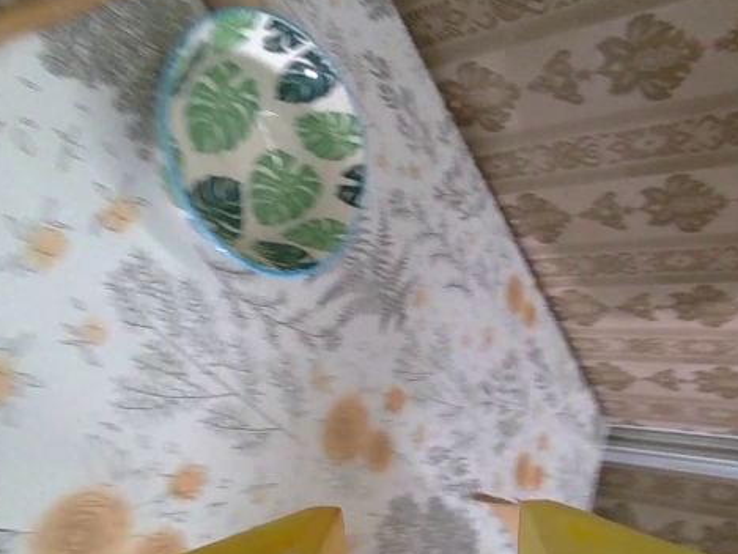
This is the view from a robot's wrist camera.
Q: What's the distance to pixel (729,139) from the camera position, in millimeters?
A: 444 millimetres
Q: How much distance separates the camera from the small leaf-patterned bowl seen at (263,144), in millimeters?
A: 343 millimetres
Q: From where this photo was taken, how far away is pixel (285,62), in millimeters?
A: 318 millimetres
